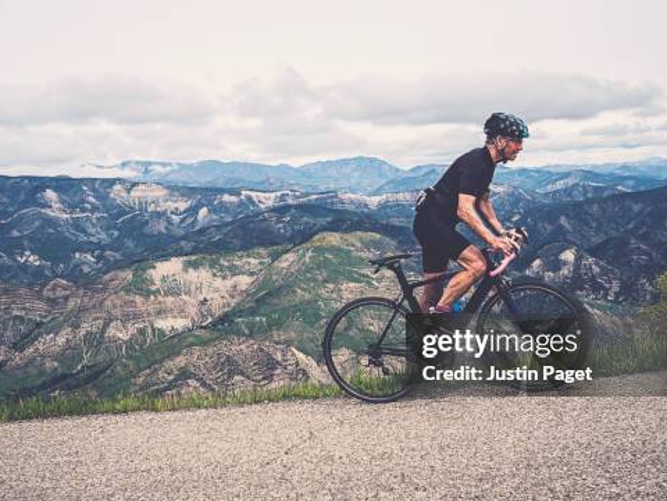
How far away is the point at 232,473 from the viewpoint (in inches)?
230

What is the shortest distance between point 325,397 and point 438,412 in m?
1.80

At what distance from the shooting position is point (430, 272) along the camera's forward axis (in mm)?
8381

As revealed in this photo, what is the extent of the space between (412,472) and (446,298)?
2874 millimetres

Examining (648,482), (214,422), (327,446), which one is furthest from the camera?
(214,422)

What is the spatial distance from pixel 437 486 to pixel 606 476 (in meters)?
1.46

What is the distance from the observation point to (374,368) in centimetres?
834

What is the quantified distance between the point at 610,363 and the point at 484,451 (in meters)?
3.78

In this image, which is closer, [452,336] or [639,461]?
[639,461]

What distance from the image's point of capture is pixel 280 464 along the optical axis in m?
5.99

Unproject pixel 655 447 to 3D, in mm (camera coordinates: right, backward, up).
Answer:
(3077, -5784, -1883)

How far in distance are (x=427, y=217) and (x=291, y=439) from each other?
354 centimetres

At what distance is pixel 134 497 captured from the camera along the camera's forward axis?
17.9 feet

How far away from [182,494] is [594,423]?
4.32 meters

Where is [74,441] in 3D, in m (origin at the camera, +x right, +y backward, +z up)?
(-3.09, -7.17, -2.28)

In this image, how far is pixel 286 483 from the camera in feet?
18.1

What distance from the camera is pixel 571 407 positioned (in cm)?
713

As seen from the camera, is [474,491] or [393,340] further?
[393,340]

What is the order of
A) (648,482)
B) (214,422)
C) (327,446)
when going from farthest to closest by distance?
(214,422) > (327,446) > (648,482)

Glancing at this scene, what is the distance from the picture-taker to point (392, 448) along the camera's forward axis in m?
6.19

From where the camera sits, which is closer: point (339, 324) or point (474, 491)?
point (474, 491)

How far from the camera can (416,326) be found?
26.6ft

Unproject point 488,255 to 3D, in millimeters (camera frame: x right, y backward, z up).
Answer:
(2073, -8116, -68)
